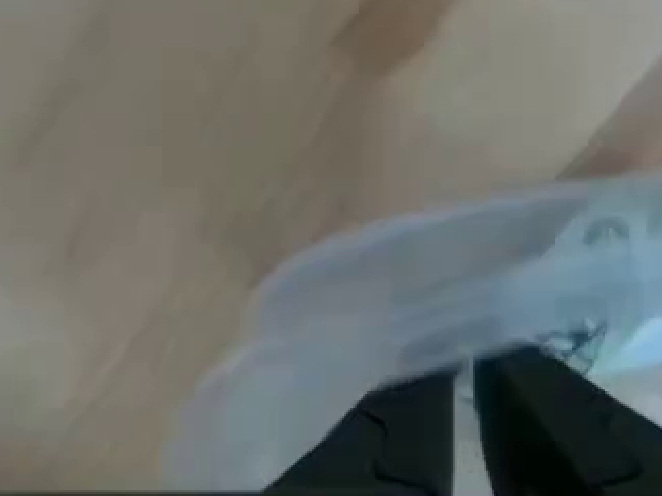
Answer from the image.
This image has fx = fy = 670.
Question: What's the camera's distance to the thin wall seen at column 558, row 261, in inches?
Answer: 5.0 in

Question: distance camera point column 423, row 236
(in inches)
Answer: 4.7 in

Question: Estimate the real-world distance between the thin wall seen at column 558, row 261 and point column 160, row 355. (in inches)
Answer: 3.0 in

